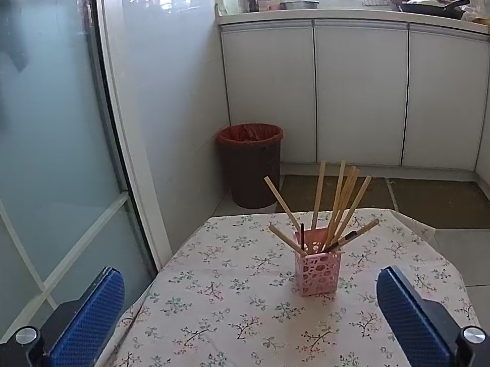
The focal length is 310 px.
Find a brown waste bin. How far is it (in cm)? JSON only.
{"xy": [248, 147], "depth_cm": 113.9}
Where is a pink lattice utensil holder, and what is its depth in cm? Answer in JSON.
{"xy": [318, 272], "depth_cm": 50.7}
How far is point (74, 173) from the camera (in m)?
0.410
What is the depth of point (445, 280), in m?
0.501
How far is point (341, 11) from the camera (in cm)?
106.1
